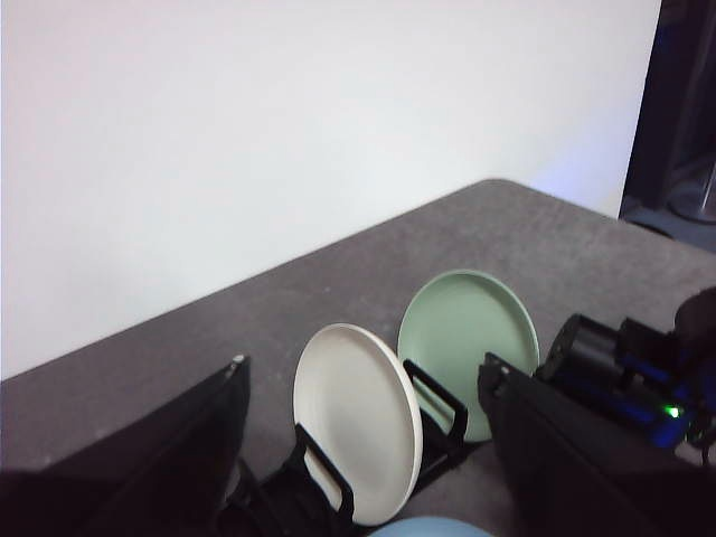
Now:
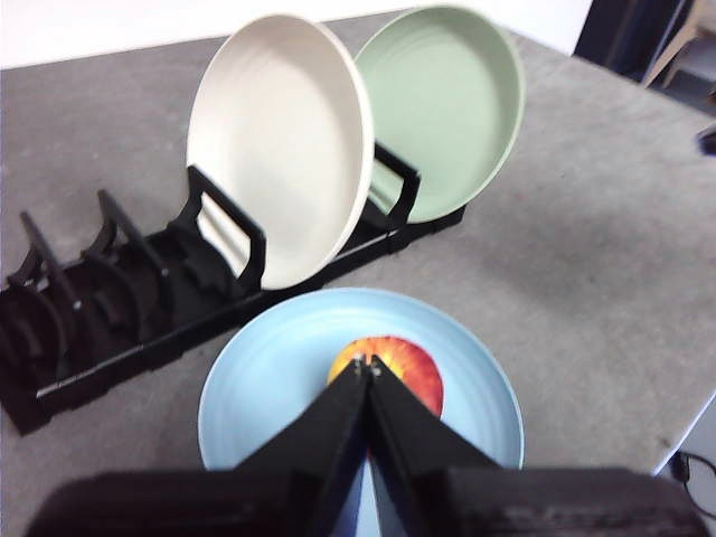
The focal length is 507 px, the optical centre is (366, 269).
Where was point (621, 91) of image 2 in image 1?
[659, 251]
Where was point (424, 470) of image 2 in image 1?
on the gripper
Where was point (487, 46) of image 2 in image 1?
[507, 301]
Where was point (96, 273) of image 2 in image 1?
[238, 514]
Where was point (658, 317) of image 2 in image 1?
hidden
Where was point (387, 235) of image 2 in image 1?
[448, 455]
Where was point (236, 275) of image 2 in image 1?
[335, 510]
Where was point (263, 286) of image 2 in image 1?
[355, 522]
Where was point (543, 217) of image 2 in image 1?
hidden
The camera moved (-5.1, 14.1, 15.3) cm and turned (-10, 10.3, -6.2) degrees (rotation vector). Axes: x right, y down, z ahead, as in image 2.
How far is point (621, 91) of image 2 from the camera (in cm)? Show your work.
Same point in image 1: (659, 251)
Lens distortion: small
With the camera's turn undone = (659, 251) rotated by (10, -10.3, 6.2) degrees = (556, 191)
Shift in y = 191 - 91 = 100 px
Pixels from centre = 191 - 269 = -78 px
Depth = (focal length * move down - pixels from centre * move ahead) / shift = (507 * 14.1 - (-78) * 15.3) / 100 = (7148.7 - (-1193.4)) / 100 = 8342.1 / 100 = 83.4 cm
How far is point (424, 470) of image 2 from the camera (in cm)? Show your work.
Same point in image 1: it moves with the camera, so can't triangulate
Estimated depth ≈ 7.8 cm
